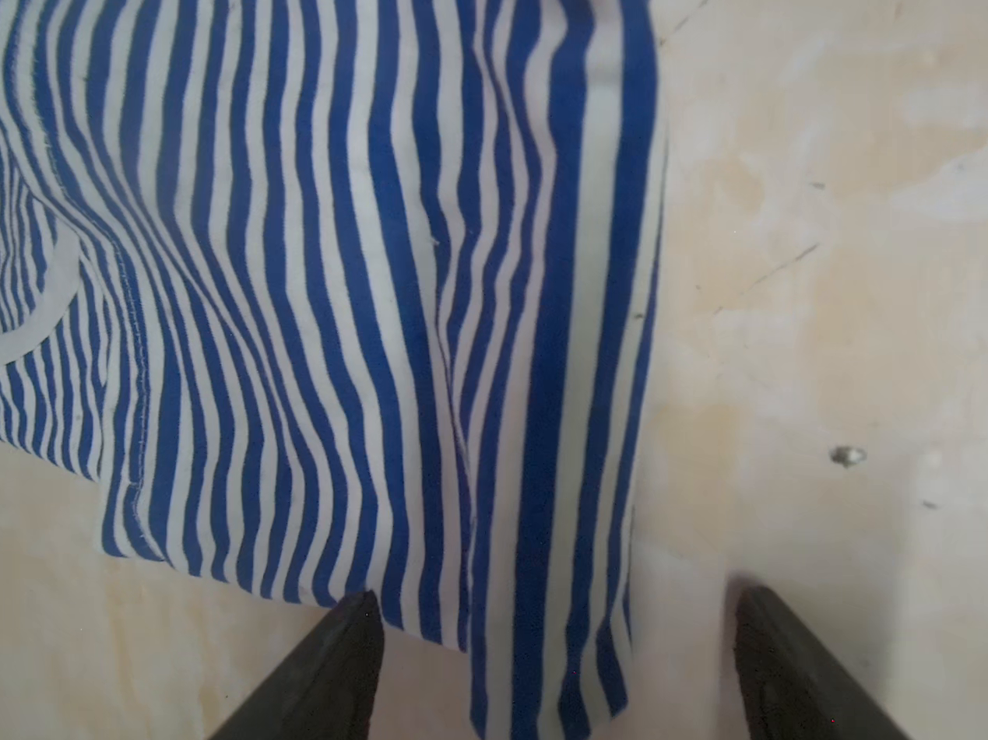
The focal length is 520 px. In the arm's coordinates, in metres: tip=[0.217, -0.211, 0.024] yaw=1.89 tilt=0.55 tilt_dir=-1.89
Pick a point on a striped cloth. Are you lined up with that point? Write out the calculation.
Striped cloth: pixel (271, 156)
Where the gripper would land: (547, 635)
Gap right in the image ≈ -0.076 m
Gap up in the image ≈ 0.085 m
Image right, in the arm's axes = (cos(yaw), sin(yaw)) = (cos(1.89), sin(1.89)) = (-0.314, 0.949)
Image up, in the arm's axes = (-sin(yaw), cos(yaw)) = (-0.949, -0.314)
Move = gap right × image right + gap up × image up = -0.076 × (-0.314, 0.949) + 0.085 × (-0.949, -0.314) = (-0.057, -0.099) m
New position = tip + move = (0.217, -0.211) + (-0.057, -0.099) = (0.160, -0.310) m
Distance to move = √((-0.057)² + (-0.099)²) = 0.114 m
Lined up (within 0.02 m)? 0.114 ≥ 0.02, so no
